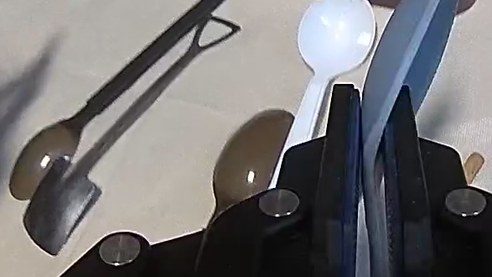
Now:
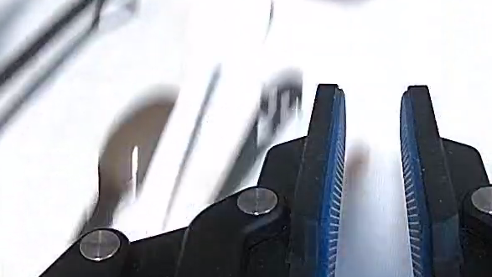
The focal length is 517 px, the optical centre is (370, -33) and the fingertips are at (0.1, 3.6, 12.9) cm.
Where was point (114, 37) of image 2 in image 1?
[215, 61]
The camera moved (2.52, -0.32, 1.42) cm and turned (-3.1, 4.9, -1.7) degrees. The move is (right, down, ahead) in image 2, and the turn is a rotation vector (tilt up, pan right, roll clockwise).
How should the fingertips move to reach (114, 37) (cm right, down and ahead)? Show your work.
Match in image 1: (215, 61)
Lens distortion: too large to triangulate
Depth: about 22.4 cm
Right of the camera: about -12.2 cm
Down from the camera: about 3.3 cm
Offset = (right, down, depth) - fingertips = (-12.2, 3.3, 22.4) - (0.1, 3.6, 12.9) = (-12.3, -0.3, 9.5) cm
Between the fingers? no
